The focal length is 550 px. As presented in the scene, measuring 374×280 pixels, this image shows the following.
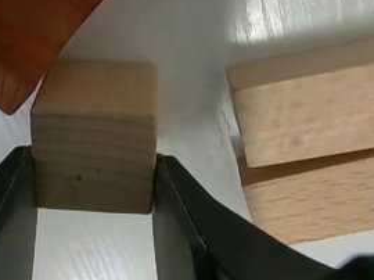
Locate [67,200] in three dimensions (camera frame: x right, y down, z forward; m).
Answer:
(-0.030, 0.015, 0.137)

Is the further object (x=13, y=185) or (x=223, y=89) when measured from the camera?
(x=223, y=89)

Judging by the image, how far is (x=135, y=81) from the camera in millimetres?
140

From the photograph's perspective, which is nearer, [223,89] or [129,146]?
[129,146]

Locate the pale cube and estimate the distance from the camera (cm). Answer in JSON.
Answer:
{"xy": [93, 111], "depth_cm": 12.7}

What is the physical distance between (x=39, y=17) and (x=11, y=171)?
3.8 cm

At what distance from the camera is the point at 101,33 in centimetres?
14.5

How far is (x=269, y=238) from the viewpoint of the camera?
91 millimetres

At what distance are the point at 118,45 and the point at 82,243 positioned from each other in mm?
72

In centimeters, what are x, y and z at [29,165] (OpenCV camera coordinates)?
(-3.8, 0.6, 12.8)

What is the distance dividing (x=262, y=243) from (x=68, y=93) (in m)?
0.065

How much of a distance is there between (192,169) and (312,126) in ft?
0.131

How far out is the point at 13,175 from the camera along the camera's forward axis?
4.63 inches

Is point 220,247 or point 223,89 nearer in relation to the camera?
point 220,247

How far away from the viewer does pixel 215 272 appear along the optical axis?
0.241 feet

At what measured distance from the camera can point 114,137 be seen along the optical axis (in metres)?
0.129

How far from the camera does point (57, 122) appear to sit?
12.7 centimetres

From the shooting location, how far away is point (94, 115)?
0.127 meters
